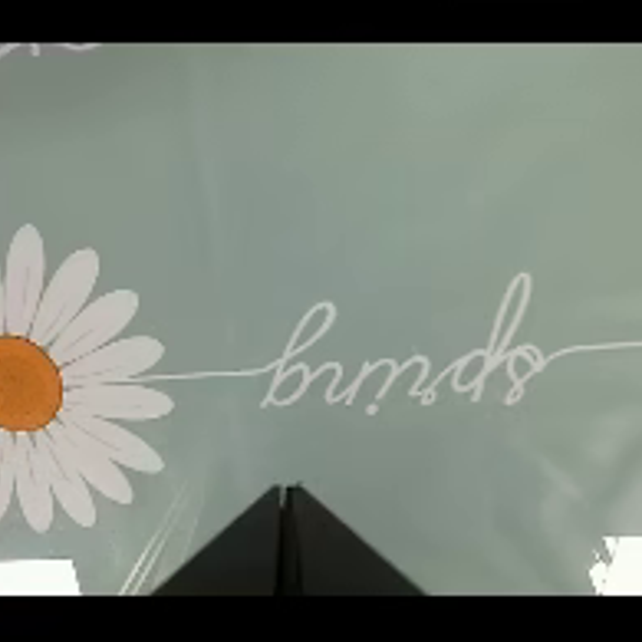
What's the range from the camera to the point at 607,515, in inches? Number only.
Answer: 11.2
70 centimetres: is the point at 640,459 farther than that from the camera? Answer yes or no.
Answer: no
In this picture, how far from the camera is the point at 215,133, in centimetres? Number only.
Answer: 26.0
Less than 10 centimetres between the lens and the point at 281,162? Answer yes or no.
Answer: no
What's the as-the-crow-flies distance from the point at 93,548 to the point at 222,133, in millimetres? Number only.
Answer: 178
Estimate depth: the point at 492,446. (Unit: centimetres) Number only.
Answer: 28.0
